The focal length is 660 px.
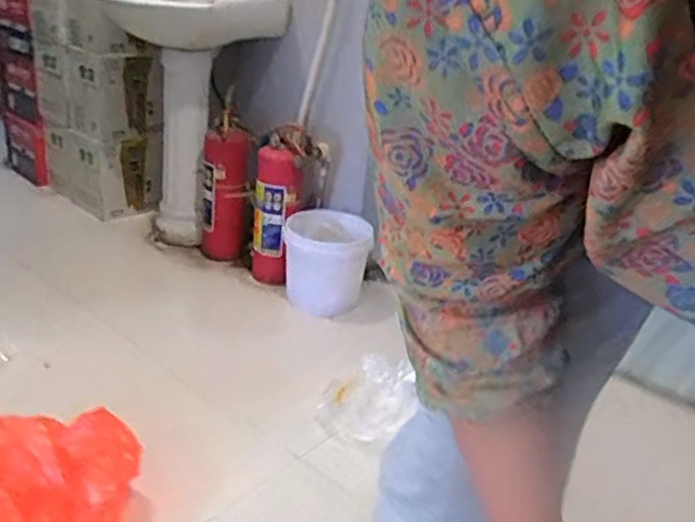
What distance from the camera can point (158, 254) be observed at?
1996 mm

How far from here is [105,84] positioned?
204.8 centimetres

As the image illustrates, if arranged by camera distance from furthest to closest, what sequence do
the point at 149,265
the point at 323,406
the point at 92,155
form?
the point at 92,155 → the point at 149,265 → the point at 323,406

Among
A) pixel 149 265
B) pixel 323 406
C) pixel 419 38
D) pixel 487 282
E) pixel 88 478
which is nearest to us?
pixel 419 38

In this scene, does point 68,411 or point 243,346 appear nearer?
point 68,411

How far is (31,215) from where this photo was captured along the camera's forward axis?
2.113m

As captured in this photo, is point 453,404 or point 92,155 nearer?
point 453,404

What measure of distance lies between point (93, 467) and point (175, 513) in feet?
0.522

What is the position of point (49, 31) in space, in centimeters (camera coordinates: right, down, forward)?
(-96.5, -74.3, 211.3)

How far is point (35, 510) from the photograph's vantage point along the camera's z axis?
1.007 meters

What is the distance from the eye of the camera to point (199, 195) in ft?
6.513

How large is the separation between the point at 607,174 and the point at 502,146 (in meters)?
0.039

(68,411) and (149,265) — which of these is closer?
(68,411)

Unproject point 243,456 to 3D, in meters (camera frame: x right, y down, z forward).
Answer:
(-0.199, 0.374, 1.260)

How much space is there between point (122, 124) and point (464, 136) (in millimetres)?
2063

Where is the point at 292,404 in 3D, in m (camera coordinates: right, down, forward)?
(-0.121, 0.316, 1.454)

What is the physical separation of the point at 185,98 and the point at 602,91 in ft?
5.994

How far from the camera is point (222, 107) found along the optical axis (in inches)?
74.96

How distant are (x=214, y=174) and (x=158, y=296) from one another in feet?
1.258

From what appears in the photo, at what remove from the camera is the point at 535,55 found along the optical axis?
0.680 ft

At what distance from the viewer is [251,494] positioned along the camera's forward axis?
1164 mm

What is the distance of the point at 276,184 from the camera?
1.793 metres

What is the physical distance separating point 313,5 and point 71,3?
77.3 cm
